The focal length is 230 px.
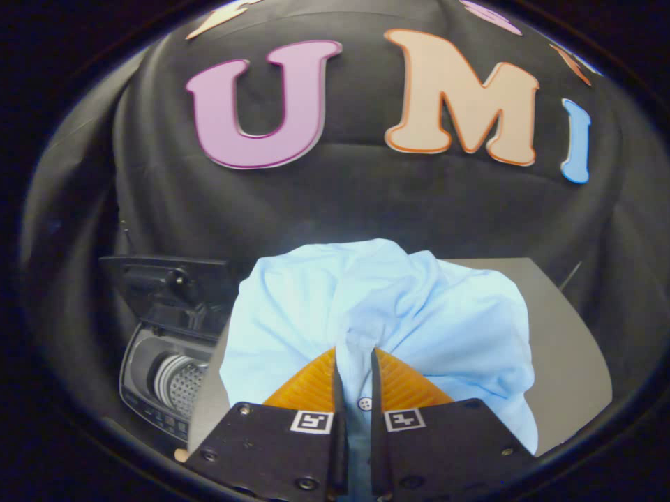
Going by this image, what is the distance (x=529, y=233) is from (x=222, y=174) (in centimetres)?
71.8

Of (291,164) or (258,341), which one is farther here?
(291,164)

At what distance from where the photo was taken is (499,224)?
41.4 centimetres

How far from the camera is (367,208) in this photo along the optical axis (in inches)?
16.50

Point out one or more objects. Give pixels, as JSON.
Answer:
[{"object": "light blue shirt", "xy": [389, 314]}, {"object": "grey table", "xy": [564, 348]}, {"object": "washing machine", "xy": [169, 380]}]

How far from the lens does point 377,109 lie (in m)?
0.295

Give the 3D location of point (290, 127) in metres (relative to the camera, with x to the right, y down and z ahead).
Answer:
(-0.080, -0.236, 0.325)

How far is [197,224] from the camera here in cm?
45.8

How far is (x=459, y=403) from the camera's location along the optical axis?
0.195 feet

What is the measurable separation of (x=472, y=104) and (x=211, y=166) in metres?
0.494

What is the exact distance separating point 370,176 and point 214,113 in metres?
0.333

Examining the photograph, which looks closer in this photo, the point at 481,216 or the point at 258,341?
the point at 258,341

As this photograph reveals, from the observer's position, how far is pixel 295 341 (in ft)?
0.508

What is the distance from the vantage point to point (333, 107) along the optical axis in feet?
0.979

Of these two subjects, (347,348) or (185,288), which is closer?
(347,348)

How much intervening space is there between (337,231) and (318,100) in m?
0.289

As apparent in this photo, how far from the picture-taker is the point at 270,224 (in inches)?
17.83

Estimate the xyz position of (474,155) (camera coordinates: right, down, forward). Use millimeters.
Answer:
(244, -204, 323)
